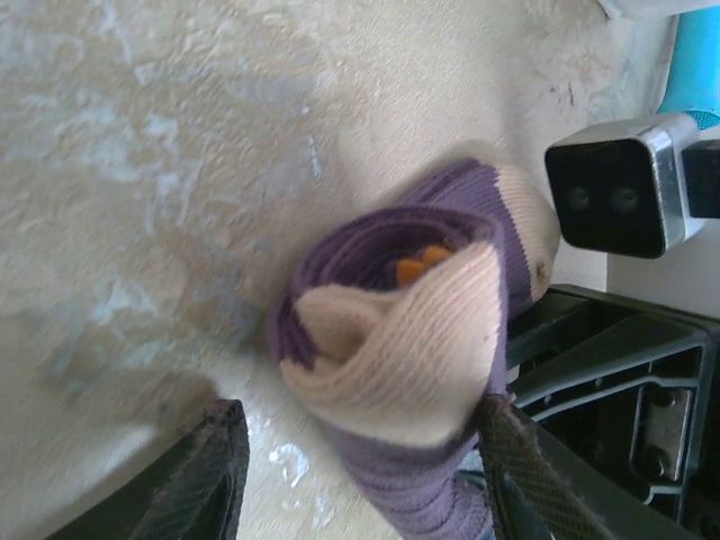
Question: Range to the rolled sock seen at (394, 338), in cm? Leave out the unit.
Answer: 7.8

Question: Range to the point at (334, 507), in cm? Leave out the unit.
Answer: 12.9

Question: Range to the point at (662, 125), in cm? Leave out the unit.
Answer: 13.3

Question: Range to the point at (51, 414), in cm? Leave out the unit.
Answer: 7.4

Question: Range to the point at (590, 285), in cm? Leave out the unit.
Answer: 28.4

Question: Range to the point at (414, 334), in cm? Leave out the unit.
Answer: 7.8

